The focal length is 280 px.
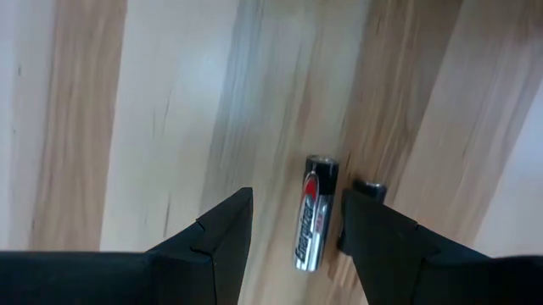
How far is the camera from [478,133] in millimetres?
117

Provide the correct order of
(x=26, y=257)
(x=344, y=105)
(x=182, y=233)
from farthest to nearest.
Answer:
(x=344, y=105) → (x=182, y=233) → (x=26, y=257)

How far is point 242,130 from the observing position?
0.387 feet

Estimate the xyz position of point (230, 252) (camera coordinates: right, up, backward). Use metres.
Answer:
(-0.011, -0.025, -0.072)

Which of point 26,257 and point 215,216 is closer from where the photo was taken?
point 26,257

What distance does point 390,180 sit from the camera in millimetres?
122

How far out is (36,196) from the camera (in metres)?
0.12

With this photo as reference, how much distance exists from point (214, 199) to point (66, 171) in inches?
2.64

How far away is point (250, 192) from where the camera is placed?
0.10m

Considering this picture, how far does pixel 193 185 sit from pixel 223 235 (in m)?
0.06

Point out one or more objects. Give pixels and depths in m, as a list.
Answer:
- table (153, 127): 0.118 m

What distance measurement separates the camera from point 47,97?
11.6 cm

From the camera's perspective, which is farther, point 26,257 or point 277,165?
point 277,165

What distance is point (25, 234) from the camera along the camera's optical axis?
127 mm

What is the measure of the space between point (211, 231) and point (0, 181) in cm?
12.0

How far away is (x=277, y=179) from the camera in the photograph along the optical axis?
0.12 m

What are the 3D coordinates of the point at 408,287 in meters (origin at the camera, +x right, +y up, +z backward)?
(0.031, -0.030, -0.063)
